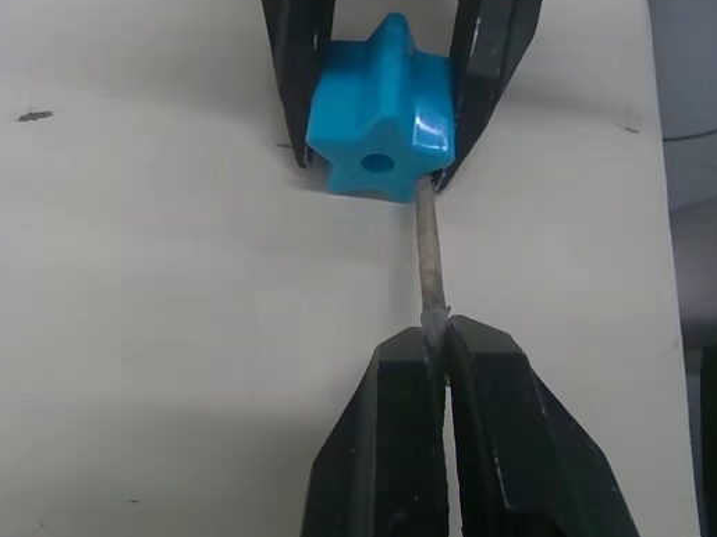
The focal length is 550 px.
camera to the point at <144, 110> distance pls
Reply in plain English.
I'd estimate 14.5 cm.

20 cm — is the light blue block at <379, 109> closer than that to the camera?
Yes.

For this image, is the point at <110, 470> less than 20 cm away from the camera?
Yes.

